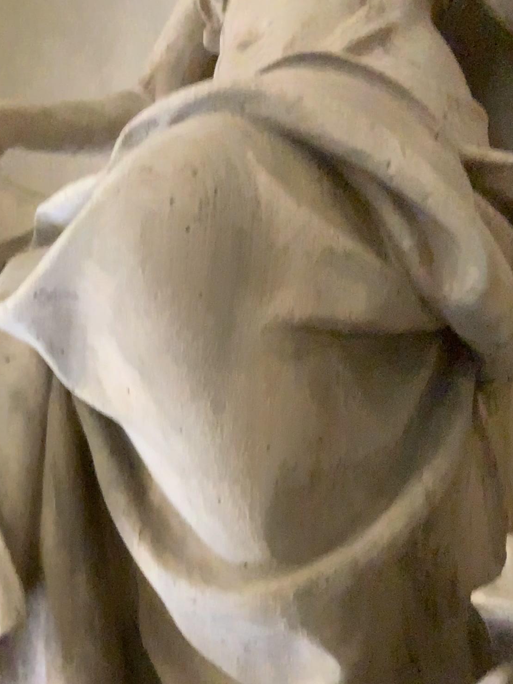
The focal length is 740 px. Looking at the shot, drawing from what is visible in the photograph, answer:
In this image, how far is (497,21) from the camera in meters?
2.14

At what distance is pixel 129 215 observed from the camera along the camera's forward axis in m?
0.88

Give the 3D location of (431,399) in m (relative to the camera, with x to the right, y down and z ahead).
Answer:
(0.28, 0.09, 1.19)

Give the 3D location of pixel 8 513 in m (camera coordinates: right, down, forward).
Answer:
(-0.38, 0.26, 1.12)

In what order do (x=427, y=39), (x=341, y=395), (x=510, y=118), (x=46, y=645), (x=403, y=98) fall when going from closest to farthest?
(x=341, y=395) → (x=46, y=645) → (x=403, y=98) → (x=427, y=39) → (x=510, y=118)

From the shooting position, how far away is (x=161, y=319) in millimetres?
892

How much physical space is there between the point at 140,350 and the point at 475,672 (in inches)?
26.5

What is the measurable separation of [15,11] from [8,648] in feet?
8.62

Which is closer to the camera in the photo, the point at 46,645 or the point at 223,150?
the point at 223,150

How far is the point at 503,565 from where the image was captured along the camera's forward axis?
1.18 m

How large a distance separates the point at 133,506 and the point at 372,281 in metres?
0.47

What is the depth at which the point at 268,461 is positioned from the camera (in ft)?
3.02

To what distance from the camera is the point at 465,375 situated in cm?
124

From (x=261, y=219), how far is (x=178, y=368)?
0.70 ft

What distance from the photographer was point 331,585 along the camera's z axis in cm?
93

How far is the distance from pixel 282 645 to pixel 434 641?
12.6 inches

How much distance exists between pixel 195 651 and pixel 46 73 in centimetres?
253

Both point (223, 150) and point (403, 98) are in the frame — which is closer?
point (223, 150)

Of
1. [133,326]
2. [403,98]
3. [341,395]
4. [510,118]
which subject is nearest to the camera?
[133,326]

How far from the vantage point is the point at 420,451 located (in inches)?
44.0

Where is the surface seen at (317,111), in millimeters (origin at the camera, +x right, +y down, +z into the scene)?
(80, -303, 998)

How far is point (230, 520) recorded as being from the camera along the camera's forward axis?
3.05 feet

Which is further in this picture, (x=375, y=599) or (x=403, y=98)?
(x=403, y=98)
